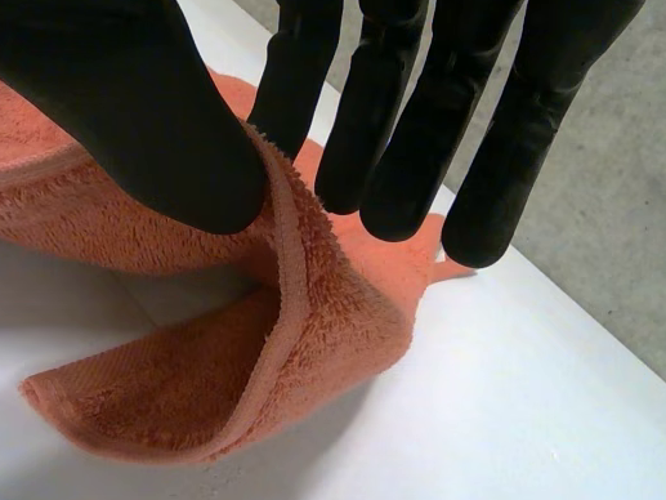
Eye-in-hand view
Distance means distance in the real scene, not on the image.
**Please compute the straight-line distance between point (573, 168) and point (544, 311).**
It comes to 0.203 m.

**Guess how far point (572, 445) is from the lens.**
I'd say 0.331 m.

**Order point (586, 477) and point (523, 233) by distance to the camera: which is closest?**
Point (586, 477), it seems.

**Determine whether point (495, 474) or point (544, 311) is closer to the camera.**
That's point (495, 474).

**Point (573, 168) — depth?**
Its depth is about 0.612 m.

